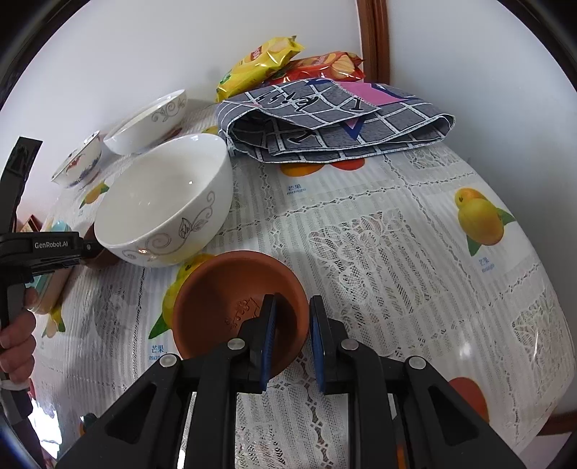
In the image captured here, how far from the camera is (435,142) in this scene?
206 mm

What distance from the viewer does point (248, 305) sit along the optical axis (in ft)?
0.402

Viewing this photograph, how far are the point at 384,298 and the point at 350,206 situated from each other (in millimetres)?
77

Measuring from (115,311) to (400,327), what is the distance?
220 mm

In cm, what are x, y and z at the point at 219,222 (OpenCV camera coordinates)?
(-5.0, -1.6, 14.4)

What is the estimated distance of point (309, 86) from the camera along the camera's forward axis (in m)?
0.243

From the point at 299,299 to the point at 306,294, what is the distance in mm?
34

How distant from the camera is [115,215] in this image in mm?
141

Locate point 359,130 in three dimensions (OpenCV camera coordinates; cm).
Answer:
(6.9, -12.1, 20.3)

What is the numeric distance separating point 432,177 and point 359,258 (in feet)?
0.404

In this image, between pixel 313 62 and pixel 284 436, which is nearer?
pixel 284 436

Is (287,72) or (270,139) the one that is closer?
(270,139)

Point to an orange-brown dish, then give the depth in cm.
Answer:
(224, 307), 12.1 cm

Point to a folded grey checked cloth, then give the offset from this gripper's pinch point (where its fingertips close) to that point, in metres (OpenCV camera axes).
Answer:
[332, 123], offset (0.038, -0.158, 0.064)

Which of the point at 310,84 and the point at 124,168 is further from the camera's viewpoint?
the point at 124,168

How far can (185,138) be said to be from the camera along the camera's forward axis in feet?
0.546

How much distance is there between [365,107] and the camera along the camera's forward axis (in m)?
0.213

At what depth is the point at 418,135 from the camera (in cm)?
18.8

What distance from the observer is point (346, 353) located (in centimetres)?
7.1
